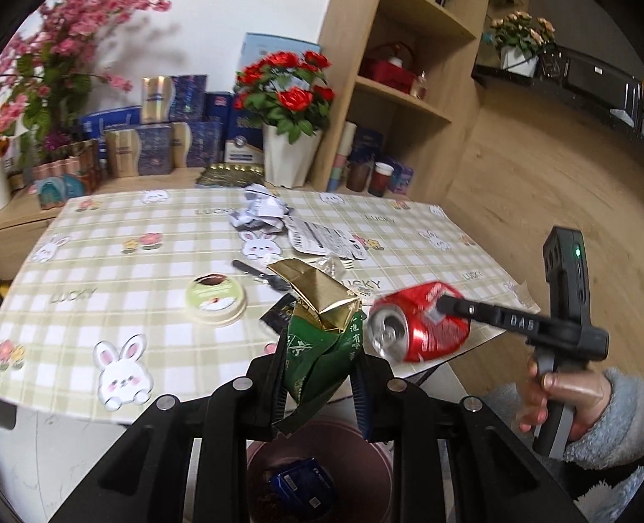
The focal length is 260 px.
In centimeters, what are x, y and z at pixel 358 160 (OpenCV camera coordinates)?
(15.4, -42.9, 102.8)

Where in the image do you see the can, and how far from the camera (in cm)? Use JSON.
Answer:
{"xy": [421, 326], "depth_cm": 19.4}

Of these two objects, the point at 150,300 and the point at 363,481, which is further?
the point at 363,481

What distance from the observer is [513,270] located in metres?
0.681

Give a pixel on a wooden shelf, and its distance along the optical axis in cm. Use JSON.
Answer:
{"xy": [403, 100], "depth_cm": 66.5}

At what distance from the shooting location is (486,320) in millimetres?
183

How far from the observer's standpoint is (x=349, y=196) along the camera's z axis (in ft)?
2.433

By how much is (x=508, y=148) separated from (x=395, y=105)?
53.9cm

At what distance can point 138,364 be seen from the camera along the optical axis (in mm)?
216

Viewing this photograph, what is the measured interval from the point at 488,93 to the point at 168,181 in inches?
45.29

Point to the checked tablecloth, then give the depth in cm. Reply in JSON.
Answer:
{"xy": [131, 276], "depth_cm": 31.0}

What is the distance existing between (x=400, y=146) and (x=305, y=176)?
1.636 feet

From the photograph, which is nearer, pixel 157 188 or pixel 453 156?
pixel 157 188

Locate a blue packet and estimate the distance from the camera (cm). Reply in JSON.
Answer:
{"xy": [304, 488], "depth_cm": 36.7}

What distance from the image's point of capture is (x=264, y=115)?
23.62 inches

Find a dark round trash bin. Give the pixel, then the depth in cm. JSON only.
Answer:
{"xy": [379, 459], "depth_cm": 33.6}

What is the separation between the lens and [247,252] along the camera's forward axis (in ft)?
1.391

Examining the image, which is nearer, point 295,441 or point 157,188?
point 295,441

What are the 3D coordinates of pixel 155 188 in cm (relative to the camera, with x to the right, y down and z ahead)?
(-47.1, -21.2, 60.1)

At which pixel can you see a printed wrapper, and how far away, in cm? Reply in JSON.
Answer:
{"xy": [320, 237], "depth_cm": 46.9}

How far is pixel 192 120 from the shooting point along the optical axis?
0.654 metres

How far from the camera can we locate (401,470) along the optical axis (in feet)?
0.141

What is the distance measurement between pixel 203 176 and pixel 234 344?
615 millimetres
